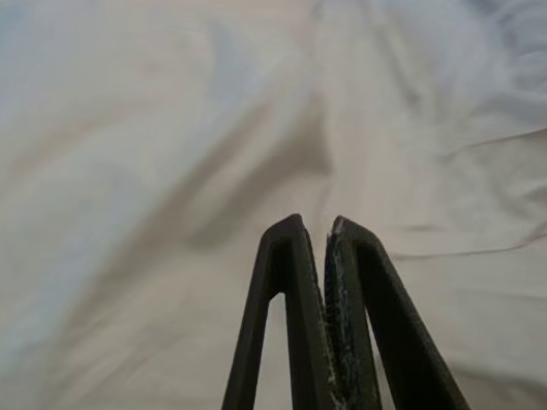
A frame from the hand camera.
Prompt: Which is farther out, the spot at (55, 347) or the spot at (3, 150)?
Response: the spot at (3, 150)

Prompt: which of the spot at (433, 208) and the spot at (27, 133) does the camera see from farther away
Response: the spot at (433, 208)

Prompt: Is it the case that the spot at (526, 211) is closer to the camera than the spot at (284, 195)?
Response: no

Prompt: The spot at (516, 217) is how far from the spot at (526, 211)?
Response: 0.009 m

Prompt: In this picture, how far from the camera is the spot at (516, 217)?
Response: 0.475 m

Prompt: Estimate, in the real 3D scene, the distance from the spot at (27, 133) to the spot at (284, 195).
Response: 0.161 m

